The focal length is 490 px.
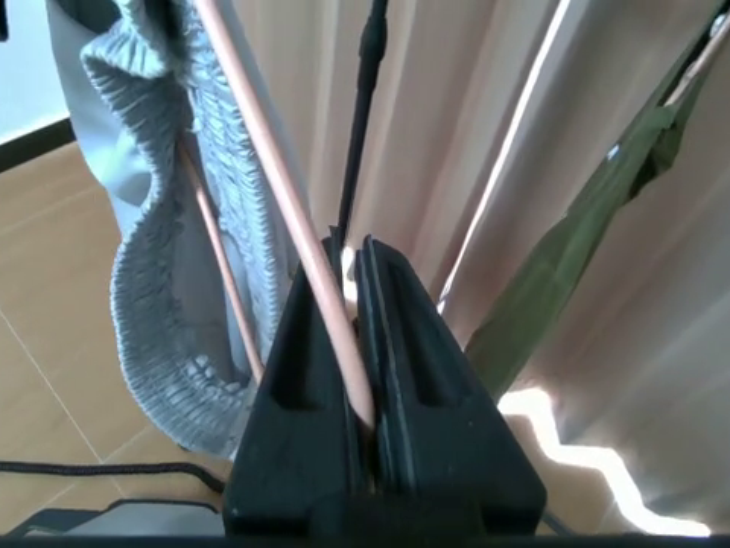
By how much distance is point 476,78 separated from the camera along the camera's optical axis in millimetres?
788

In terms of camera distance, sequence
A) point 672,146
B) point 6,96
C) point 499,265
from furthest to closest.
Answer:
point 6,96, point 499,265, point 672,146

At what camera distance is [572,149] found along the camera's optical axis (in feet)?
2.58

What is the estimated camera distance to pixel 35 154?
1.64m

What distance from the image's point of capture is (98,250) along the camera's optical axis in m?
1.40

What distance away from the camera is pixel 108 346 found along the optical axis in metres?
1.22

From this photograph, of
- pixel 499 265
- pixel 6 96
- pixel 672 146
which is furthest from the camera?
pixel 6 96

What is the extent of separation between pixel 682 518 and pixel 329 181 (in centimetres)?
105.0

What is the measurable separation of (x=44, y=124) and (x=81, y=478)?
129.5cm

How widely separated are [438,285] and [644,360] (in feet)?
1.44

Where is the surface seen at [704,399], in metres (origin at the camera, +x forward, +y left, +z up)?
(0.938, -0.596, -0.222)

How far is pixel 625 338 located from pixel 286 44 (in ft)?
2.85

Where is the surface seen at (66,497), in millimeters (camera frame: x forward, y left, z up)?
(994, 638, -477)

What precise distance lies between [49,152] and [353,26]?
129.1cm

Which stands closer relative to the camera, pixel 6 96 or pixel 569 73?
pixel 569 73

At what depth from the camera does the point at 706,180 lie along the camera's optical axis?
0.71 metres

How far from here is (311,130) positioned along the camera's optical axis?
114.3 cm

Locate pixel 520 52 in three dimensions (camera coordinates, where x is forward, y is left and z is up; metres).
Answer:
(0.745, -0.223, 0.321)

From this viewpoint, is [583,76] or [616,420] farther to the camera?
[616,420]

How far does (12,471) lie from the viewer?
101.0cm

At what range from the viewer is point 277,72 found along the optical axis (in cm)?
108.6

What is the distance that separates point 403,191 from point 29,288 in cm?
106.4
